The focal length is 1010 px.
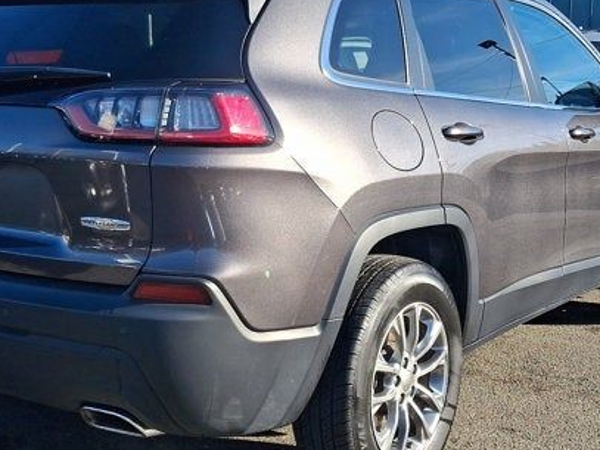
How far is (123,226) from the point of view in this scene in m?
2.92

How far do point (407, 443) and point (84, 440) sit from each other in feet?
4.42

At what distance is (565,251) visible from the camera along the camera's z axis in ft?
15.3

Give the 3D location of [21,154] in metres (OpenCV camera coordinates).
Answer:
(-0.84, -0.21, 3.05)

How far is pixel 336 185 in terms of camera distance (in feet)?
10.3

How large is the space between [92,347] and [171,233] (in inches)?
15.8

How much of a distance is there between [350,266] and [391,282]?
0.24 metres

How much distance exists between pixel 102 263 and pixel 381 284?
948 millimetres

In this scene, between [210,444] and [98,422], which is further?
[210,444]

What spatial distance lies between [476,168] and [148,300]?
1.57 metres

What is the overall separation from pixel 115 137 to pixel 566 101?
265 cm

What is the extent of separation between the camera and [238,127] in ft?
9.66

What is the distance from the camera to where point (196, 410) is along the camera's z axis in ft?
9.60

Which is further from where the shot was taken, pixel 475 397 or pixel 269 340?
pixel 475 397

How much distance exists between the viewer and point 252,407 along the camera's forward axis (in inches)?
118

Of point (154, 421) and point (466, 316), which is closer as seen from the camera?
point (154, 421)

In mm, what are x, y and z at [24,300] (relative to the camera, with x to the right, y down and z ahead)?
(-819, 223, 2988)

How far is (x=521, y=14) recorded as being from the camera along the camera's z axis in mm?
4705

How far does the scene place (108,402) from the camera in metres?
2.99

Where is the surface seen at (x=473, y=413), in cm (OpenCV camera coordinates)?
(76, 82, 443)

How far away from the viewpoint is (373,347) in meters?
3.31
